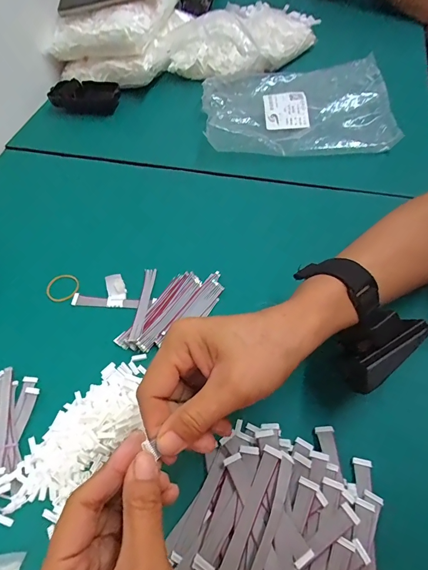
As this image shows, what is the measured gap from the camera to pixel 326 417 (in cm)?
29.3

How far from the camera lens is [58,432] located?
0.28 metres

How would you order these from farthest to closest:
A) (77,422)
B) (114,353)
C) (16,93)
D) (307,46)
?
(307,46)
(16,93)
(114,353)
(77,422)

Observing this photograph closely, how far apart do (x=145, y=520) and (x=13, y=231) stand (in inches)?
16.05

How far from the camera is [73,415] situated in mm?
285

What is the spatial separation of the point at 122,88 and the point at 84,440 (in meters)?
0.52

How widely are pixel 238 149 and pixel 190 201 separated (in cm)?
9.6

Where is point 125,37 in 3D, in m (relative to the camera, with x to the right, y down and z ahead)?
(-0.135, -0.377, 0.518)

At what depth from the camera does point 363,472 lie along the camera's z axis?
0.827 ft

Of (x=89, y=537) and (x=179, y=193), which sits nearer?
(x=89, y=537)

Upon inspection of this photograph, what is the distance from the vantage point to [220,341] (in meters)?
0.20

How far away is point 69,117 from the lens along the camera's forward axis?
52.9cm

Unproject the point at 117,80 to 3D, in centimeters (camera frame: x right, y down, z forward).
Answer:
(-15.4, -32.8, 54.6)

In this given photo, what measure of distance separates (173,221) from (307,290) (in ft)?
0.99

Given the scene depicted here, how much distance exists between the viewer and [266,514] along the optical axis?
22.9 cm

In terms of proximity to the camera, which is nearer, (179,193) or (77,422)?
(77,422)

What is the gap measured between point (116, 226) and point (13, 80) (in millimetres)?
268

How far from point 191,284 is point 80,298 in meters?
0.12

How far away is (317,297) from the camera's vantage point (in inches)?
9.16

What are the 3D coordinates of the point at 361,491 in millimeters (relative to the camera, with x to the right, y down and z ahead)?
(106, 149, 245)

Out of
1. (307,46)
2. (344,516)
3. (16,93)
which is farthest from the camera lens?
(307,46)

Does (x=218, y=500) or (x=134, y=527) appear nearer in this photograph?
(x=134, y=527)

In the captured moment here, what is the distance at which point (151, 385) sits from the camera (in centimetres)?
20.1
